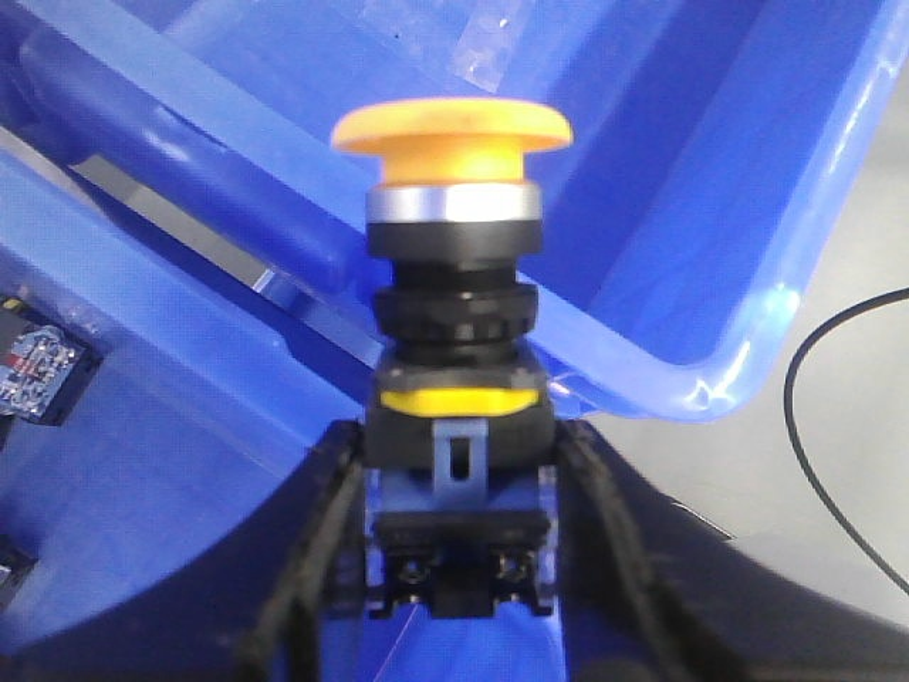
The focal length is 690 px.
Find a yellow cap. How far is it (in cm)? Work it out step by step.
Pixel: (443, 141)
Edge pixels: (333, 143), (571, 138)
Apparent span = sqrt((571 - 333)^2 + (143 - 138)^2) = 238 px
Actual span: about 3.7 cm
Distance from the camera = focal length * actual span / apparent span = 690 * 3.7 / 238 = 10.7 cm
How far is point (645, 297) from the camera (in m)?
0.288
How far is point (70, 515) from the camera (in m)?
0.290
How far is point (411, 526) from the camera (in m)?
0.107
